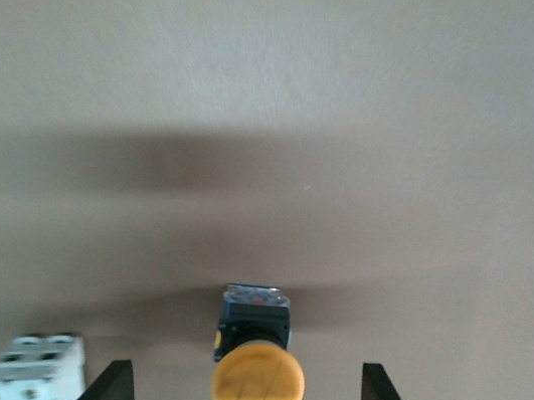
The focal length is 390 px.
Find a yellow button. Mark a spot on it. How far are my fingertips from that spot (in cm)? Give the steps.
Where the fingertips would meet: pixel (251, 373), depth ≈ 16.4 cm
Yellow button: pixel (257, 380), depth ≈ 15.4 cm
Ahead = object depth − fingertip depth = 15.4 − 16.4 = -1.0 cm
Right of the fingertips ≈ 0.3 cm
Down from the fingertips ≈ -0.1 cm
Distance = √(ahead² + right² + down²) = √((-1.0)² + 0.3² + (-0.1)²) = 1.0 cm
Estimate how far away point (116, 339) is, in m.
0.223
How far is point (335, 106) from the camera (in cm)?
20.7
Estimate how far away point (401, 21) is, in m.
0.200
